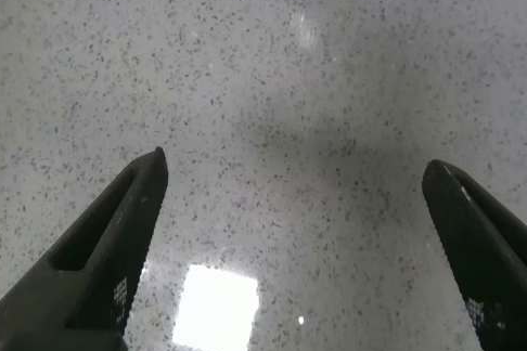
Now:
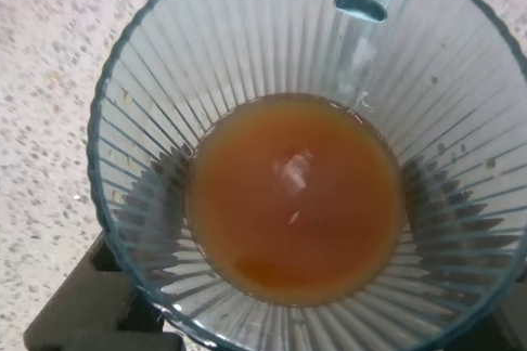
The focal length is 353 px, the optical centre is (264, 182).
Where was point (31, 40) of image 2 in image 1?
out of view
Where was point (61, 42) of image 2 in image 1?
out of view
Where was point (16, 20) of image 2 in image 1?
out of view
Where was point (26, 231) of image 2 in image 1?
out of view
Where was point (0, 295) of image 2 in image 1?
out of view
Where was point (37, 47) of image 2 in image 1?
out of view
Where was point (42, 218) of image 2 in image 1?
out of view
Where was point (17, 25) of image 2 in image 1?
out of view
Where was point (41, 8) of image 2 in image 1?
out of view
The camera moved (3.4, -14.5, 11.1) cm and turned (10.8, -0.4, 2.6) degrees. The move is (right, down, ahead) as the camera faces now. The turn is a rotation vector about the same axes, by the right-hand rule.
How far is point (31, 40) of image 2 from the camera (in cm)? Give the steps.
In image 1: out of view, so can't triangulate
Depth by eye ~ 21.5 cm
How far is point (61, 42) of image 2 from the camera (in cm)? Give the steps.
In image 1: out of view, so can't triangulate
Depth by eye ~ 21.4 cm
